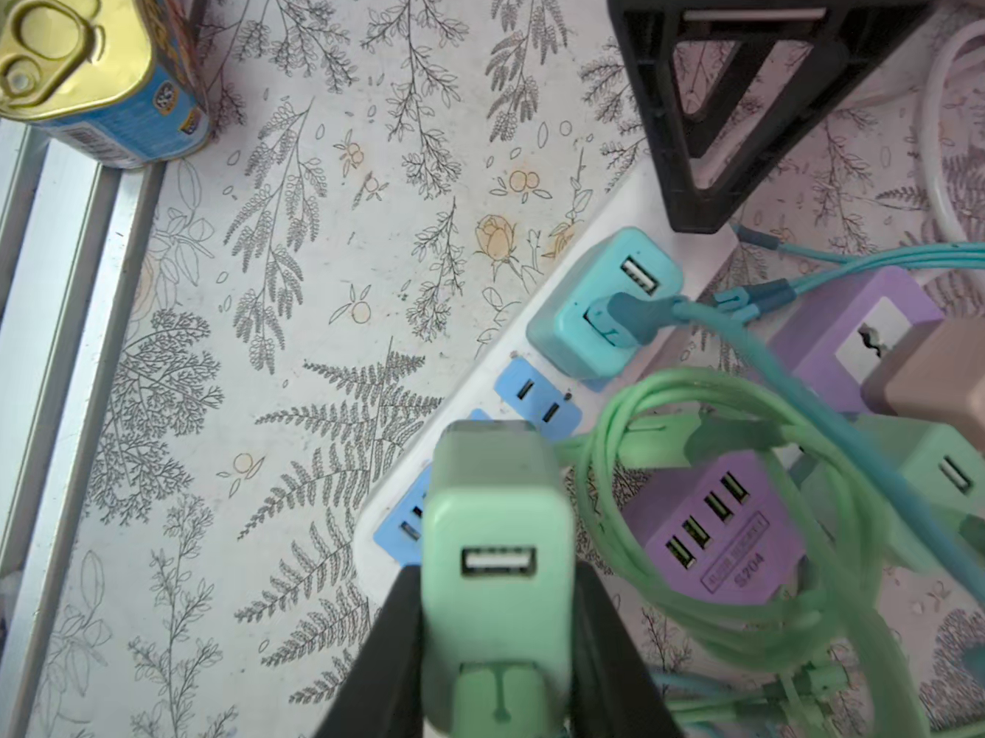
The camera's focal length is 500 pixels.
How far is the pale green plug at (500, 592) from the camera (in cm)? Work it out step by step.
Real span ≈ 2.4 cm
Endpoints: (422, 592), (572, 592)
Apparent span = 572 − 422 = 150 px
Distance from the camera = focal length × real span ÷ apparent span = 500 × 2.4 ÷ 150 = 8.0 cm
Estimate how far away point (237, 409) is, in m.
0.204
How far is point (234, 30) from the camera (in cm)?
21.5
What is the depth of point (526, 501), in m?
0.080
